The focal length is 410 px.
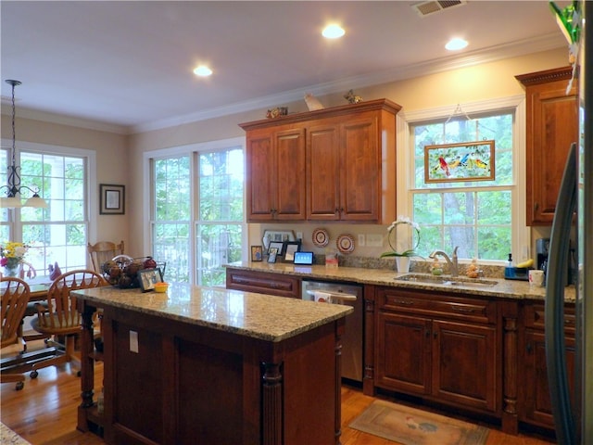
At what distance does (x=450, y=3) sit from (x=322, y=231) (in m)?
2.30

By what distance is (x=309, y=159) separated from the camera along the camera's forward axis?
3.84 meters

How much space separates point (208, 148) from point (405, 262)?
2874 millimetres

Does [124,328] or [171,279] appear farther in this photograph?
[171,279]

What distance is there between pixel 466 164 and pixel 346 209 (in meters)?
1.06

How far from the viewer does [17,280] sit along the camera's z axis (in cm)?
320

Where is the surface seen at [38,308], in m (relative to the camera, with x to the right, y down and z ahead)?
(-2.22, 0.74, 3.51)

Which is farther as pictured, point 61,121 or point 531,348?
point 61,121

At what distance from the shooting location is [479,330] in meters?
2.74

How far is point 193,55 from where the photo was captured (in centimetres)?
328

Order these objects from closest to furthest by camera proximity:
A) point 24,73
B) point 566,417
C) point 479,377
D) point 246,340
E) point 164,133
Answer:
point 566,417, point 246,340, point 479,377, point 24,73, point 164,133

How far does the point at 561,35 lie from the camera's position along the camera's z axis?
2896 millimetres

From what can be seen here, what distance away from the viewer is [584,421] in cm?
70

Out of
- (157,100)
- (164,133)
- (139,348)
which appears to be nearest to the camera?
(139,348)

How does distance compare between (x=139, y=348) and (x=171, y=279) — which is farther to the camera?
(x=171, y=279)

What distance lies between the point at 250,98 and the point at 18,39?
2190mm

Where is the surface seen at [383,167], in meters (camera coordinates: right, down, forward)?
(0.74, -0.47, 3.48)

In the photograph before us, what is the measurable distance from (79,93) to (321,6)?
3019mm

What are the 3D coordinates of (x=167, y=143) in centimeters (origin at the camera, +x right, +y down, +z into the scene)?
(-176, -108, 557)

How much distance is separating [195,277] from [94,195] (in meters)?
1.87

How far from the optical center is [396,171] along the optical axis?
12.1 feet

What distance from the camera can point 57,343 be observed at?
4266 mm

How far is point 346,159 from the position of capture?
11.9 ft
